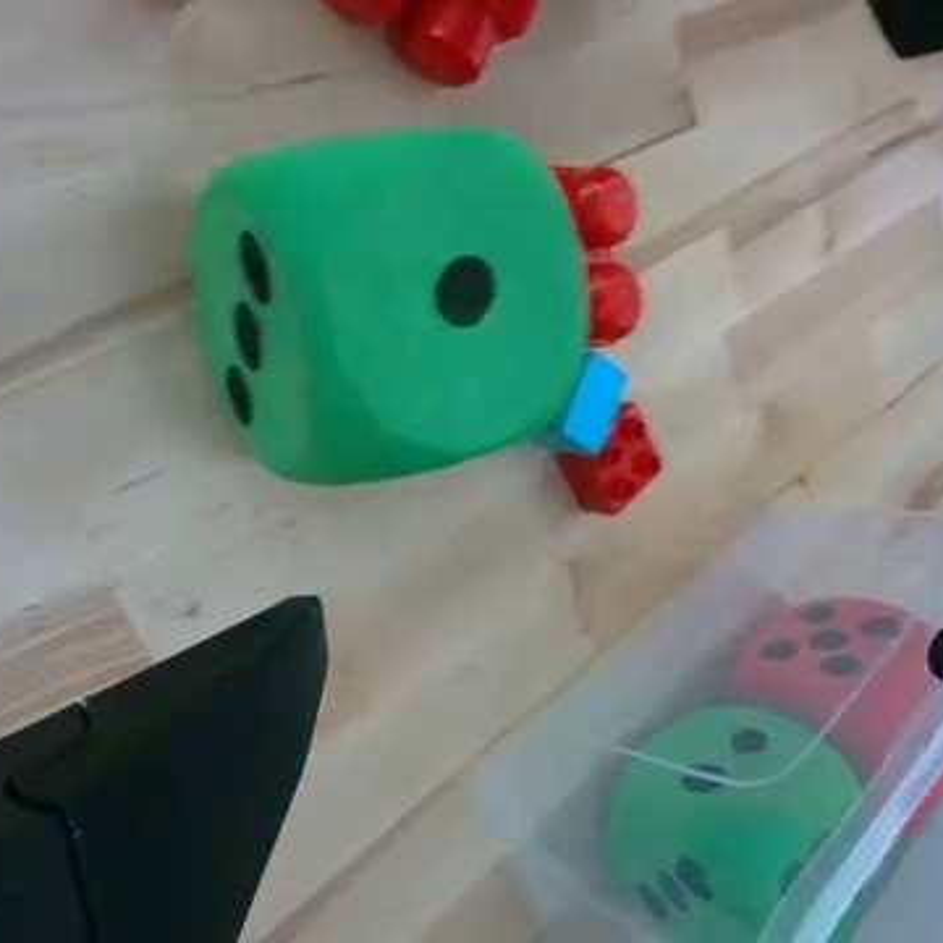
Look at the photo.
For the fingers to line up with the blue block seen at 580,433, the hand should shift 0.2 centimeters left.
My fingers reach the green die seen at 386,250 once I move 4.8 centimeters left, 3.9 centimeters up and 9.6 centimeters forward.
For the fingertips to be even with the blue block seen at 580,433, the arm must advance 18.4 centimeters.
